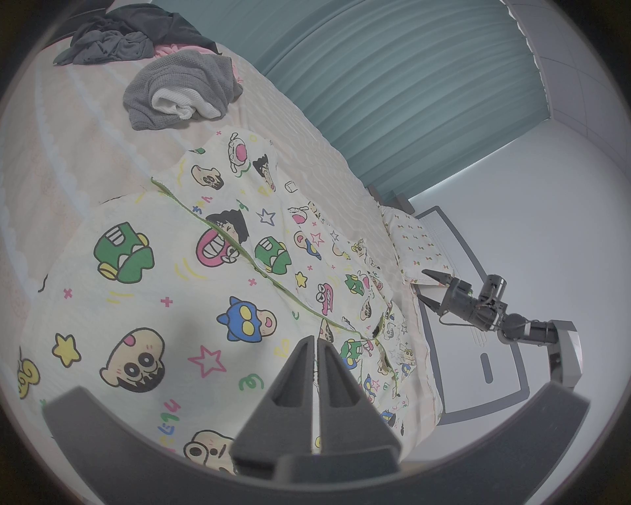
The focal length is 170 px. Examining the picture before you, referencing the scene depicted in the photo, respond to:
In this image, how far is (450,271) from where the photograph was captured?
2.885 ft

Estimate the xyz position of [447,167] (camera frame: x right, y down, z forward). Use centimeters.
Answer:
(129.9, -83.2, 129.1)

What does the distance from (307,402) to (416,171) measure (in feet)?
6.161

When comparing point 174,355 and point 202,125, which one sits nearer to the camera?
point 174,355

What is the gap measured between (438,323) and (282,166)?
1.083 meters

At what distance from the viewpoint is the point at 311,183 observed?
1.384 ft

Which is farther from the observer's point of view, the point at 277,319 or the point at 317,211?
the point at 317,211

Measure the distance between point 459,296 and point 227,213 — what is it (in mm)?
479

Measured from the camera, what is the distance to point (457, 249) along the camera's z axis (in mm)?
975

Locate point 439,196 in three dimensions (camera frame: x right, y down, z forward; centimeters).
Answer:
(118.5, -53.8, 134.0)

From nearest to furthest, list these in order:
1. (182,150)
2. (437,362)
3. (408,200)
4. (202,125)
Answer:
(182,150), (202,125), (437,362), (408,200)

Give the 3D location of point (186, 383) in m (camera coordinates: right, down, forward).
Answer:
(-0.088, 0.089, 0.081)

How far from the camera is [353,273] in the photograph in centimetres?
33.6

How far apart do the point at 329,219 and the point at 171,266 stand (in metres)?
0.332

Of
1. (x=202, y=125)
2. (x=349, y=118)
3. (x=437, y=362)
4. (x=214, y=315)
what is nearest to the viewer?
(x=214, y=315)

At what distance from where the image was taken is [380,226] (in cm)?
93.7

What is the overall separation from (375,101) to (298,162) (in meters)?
1.207

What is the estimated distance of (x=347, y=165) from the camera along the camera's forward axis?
1077 millimetres

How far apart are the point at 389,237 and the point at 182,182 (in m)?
1.060

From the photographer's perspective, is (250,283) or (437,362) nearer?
(250,283)

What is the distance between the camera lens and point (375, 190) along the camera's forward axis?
1.594m

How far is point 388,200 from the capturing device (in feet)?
5.515

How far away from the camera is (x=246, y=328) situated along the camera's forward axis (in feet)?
0.460
